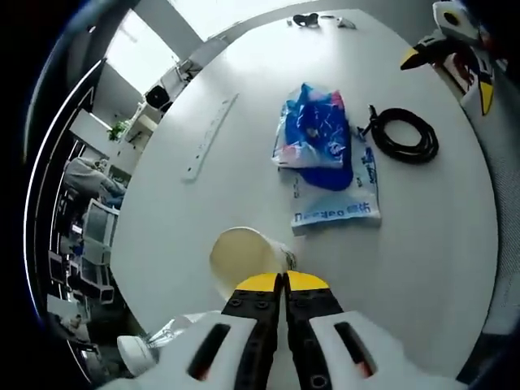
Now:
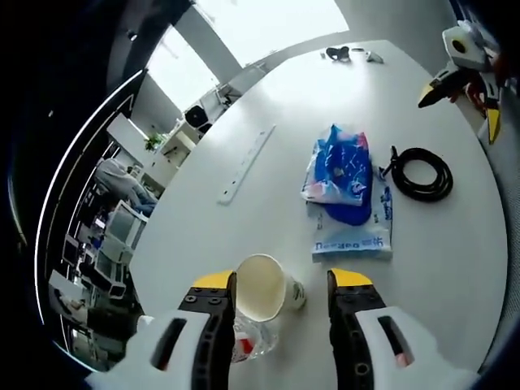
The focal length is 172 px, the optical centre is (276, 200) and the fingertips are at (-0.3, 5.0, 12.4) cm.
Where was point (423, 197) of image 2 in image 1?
[408, 158]
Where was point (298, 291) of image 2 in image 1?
[291, 262]
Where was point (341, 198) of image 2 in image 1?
[319, 161]
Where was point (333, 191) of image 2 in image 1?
[309, 153]
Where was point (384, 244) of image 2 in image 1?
[372, 209]
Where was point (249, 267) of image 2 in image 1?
[226, 242]
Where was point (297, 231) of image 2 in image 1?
[272, 201]
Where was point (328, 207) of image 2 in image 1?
[304, 172]
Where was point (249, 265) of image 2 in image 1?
[226, 240]
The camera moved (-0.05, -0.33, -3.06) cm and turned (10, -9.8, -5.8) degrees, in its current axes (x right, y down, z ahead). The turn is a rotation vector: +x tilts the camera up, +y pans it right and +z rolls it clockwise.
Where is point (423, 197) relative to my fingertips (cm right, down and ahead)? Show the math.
Match in image 1: (408, 158)
Lens distortion: too large to triangulate
Depth ≈ 17.8 cm
Right of the camera ≈ 20.9 cm
Down from the camera ≈ -0.5 cm
From the fingertips = (right, down, depth) − fingertips = (20.9, -0.5, 17.8) − (-0.3, 5.0, 12.4) = (21.2, -5.5, 5.4) cm
Between the fingers? no
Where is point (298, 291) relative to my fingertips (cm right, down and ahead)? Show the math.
Match in image 1: (291, 262)
Lens distortion: too large to triangulate
Depth ≈ 17.9 cm
Right of the camera ≈ 2.5 cm
Down from the camera ≈ 10.6 cm
From the fingertips = (right, down, depth) − fingertips = (2.5, 10.6, 17.9) − (-0.3, 5.0, 12.4) = (2.8, 5.6, 5.5) cm
Between the fingers? no
